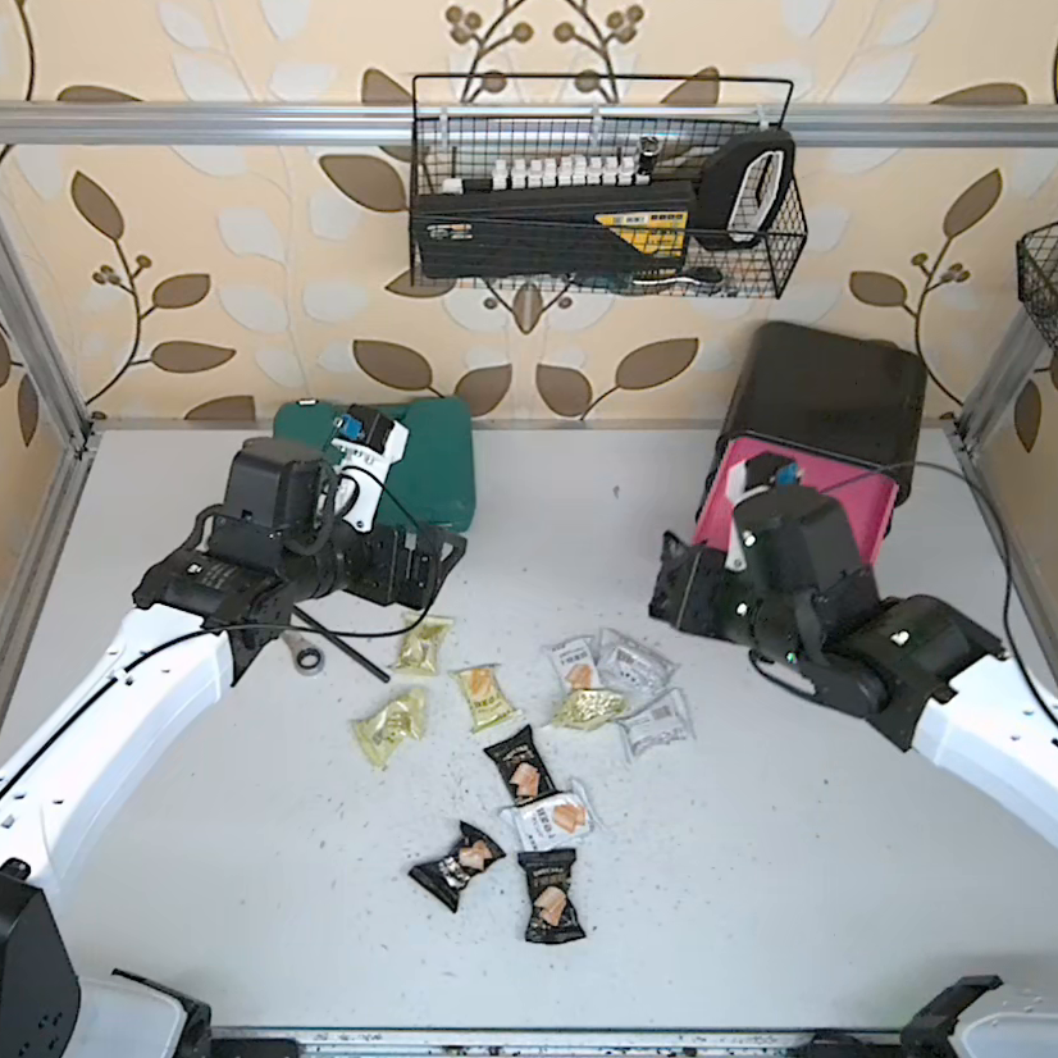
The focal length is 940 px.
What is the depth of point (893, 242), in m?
1.060
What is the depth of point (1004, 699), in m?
0.513
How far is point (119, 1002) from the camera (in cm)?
57.4
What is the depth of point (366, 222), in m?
1.032
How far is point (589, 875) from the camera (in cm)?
87.0
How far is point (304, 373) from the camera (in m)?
1.208
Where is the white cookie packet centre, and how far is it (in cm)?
(555, 820), 88.2 cm
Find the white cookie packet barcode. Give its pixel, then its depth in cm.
(669, 719), 95.0 cm
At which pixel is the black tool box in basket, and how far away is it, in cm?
(527, 218), 83.4 cm
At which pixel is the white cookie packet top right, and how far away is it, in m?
(625, 665), 0.982 m
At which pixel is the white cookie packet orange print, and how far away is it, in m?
(575, 659), 0.993 m
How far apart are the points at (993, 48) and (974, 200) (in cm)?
16.3
